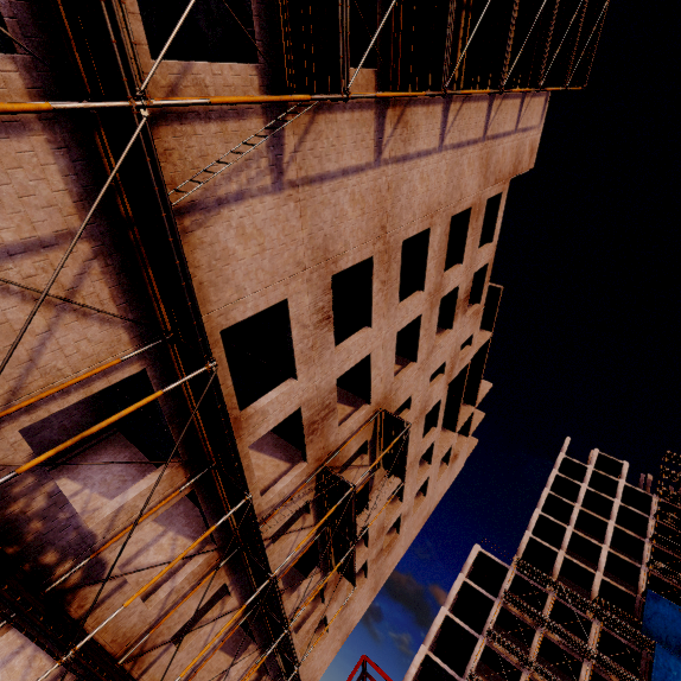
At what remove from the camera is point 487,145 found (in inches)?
672

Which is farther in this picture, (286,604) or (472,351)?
(472,351)

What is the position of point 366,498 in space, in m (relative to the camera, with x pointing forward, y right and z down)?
(20.69, 1.44, 8.76)

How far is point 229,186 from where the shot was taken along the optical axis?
808 centimetres

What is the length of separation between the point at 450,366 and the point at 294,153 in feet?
58.2

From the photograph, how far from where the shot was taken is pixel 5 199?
18.1 ft

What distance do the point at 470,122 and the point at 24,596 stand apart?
61.5 ft

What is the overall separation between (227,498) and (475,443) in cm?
3551

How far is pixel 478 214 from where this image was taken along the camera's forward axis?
62.4 feet

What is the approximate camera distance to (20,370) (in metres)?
6.31

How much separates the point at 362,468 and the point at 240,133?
15.1 metres

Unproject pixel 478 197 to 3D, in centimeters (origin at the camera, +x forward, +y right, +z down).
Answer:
(1832, 671, -689)

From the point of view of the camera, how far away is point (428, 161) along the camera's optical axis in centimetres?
1376

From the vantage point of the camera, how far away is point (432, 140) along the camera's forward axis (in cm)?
1347

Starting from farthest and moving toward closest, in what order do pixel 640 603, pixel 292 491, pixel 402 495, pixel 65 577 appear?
pixel 640 603 → pixel 402 495 → pixel 292 491 → pixel 65 577

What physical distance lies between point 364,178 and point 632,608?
53.9 metres

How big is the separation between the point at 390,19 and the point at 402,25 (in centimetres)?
39

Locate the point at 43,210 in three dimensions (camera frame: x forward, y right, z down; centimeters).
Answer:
(588, -442, -193)

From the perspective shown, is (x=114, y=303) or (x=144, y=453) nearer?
(x=114, y=303)

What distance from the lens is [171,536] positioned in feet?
40.8

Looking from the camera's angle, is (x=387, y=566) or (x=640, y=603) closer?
(x=387, y=566)

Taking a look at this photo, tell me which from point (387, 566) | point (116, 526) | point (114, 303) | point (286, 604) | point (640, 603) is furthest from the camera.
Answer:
point (640, 603)

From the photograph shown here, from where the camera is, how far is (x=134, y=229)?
6938mm
